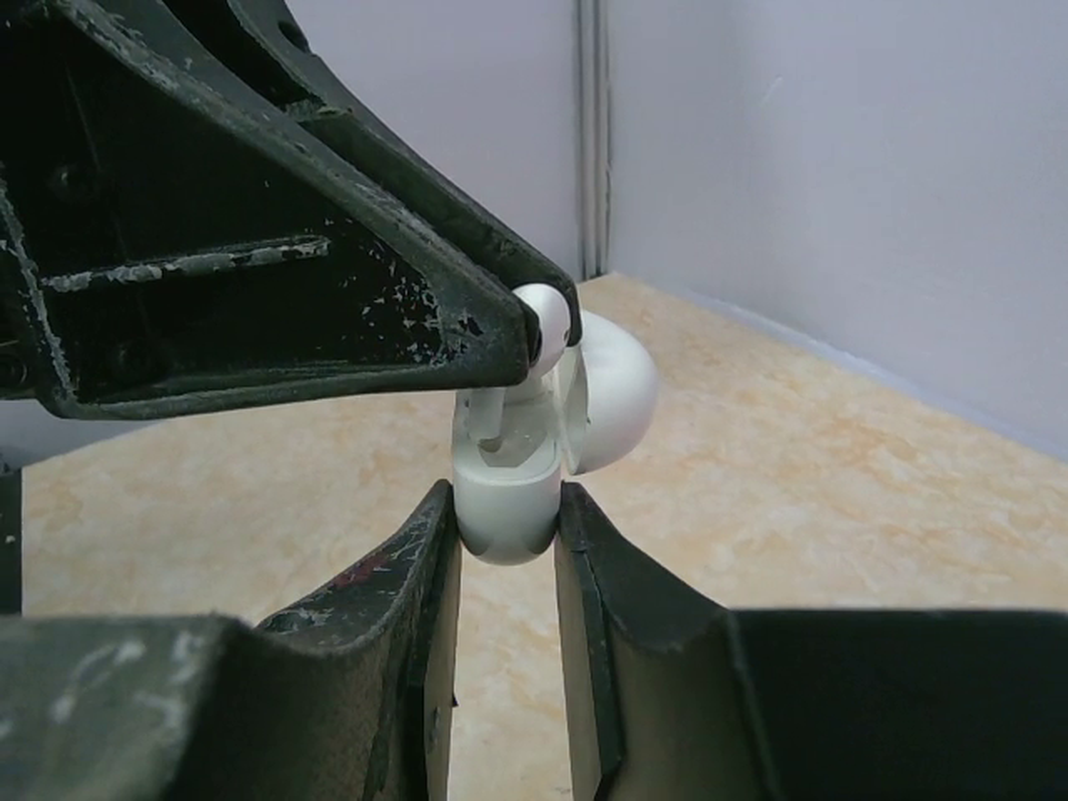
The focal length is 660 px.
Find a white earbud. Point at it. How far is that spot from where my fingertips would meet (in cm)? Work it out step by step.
Where the fingertips would meet: at (517, 494), depth ≈ 14.9 cm
White earbud: at (579, 413), depth ≈ 11.8 cm
Forward = object depth - fingertip depth = 11.8 - 14.9 = -3.1 cm
Right of the fingertips ≈ 1.2 cm
Down from the fingertips ≈ -1.9 cm
Straight-line distance = √(forward² + right² + down²) = √((-3.1)² + 1.2² + (-1.9)²) = 3.8 cm
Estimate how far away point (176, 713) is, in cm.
3.1
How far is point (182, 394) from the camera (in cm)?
11.4
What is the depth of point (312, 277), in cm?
10.3
